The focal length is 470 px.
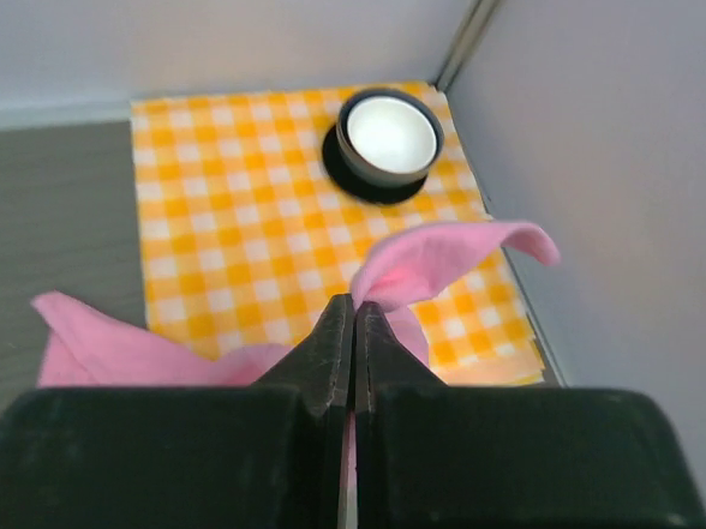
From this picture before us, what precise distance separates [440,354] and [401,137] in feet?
0.938

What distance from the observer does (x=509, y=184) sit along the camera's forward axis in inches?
26.06

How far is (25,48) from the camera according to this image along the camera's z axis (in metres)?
0.507

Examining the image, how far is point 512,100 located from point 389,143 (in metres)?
0.178

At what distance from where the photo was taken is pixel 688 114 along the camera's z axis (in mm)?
421

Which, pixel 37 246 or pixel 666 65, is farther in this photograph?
pixel 37 246

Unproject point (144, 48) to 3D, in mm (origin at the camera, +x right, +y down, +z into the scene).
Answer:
(-245, -254, 549)

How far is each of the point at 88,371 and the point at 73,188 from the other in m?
0.215

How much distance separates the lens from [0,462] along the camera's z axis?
0.106 ft

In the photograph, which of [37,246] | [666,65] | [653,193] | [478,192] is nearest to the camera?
[666,65]

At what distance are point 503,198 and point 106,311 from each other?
53.4 centimetres

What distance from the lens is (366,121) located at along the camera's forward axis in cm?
61.2

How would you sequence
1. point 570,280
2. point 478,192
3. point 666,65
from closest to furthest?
1. point 666,65
2. point 570,280
3. point 478,192

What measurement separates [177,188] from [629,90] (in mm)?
513

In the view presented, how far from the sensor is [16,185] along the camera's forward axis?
53.1 centimetres

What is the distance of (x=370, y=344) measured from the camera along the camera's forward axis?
102mm

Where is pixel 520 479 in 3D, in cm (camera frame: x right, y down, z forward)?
(1.1, 1.4, 3.1)

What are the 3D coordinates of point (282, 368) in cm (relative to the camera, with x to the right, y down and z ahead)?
(-1.3, 2.0, 8.9)

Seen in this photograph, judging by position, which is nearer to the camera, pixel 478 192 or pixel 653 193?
pixel 653 193

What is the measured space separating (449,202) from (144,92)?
0.429 m

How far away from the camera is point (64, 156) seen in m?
0.558

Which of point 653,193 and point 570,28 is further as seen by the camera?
point 570,28

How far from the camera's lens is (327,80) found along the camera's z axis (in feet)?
2.246
